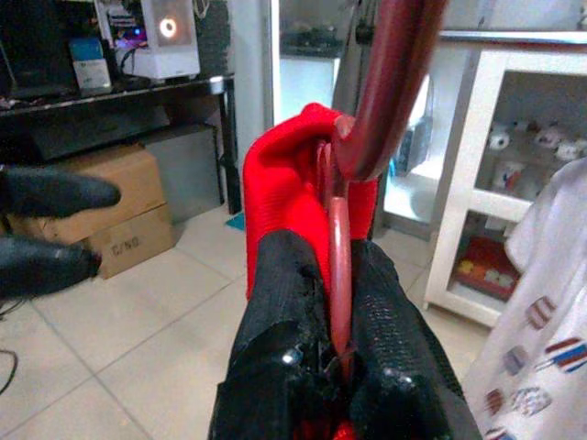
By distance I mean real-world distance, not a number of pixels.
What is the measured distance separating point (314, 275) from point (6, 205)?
203 millimetres

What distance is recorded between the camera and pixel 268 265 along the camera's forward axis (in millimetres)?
75

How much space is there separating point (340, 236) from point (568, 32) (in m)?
0.390

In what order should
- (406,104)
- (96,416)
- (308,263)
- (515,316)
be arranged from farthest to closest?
(96,416)
(515,316)
(308,263)
(406,104)

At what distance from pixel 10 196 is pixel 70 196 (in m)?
0.028

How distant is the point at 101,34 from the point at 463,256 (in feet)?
4.711

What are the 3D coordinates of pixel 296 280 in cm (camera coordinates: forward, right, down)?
(6.8, 0.0, 1.1)

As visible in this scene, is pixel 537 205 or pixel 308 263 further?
pixel 537 205

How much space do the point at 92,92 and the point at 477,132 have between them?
1.141 metres

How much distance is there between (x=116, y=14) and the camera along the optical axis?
129.1cm

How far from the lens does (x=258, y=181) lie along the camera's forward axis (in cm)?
10.5

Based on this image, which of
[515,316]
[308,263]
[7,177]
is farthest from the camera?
[515,316]

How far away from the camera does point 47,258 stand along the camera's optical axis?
147 mm

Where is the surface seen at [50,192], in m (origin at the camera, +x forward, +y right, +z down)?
(0.202, -0.133, -0.014)

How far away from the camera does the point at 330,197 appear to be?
0.095 metres

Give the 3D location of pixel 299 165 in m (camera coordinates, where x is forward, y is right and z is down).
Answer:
(0.110, 0.001, -0.015)

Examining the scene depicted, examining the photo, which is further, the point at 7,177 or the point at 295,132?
the point at 7,177

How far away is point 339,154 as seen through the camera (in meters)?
0.065

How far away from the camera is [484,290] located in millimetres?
1185

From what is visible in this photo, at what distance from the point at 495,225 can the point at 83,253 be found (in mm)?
1091

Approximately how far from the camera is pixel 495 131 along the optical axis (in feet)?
3.210

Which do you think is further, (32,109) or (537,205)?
(32,109)

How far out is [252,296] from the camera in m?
0.069
